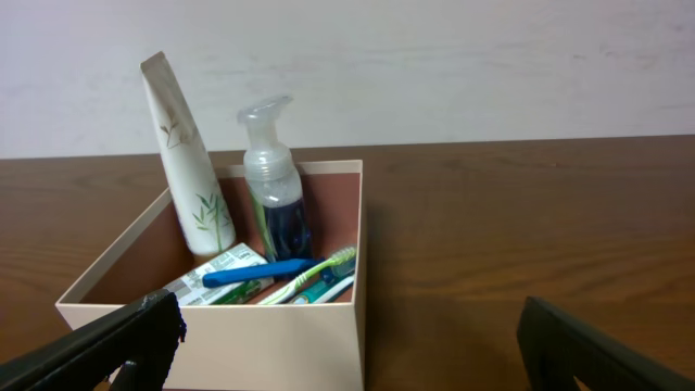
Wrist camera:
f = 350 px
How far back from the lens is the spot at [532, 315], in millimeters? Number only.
87
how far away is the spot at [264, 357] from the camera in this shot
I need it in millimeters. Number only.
216
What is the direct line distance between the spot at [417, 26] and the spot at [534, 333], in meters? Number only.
0.50
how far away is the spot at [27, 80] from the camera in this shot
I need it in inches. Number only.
24
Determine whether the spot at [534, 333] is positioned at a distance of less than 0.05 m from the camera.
no
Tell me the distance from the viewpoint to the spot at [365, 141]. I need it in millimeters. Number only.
606
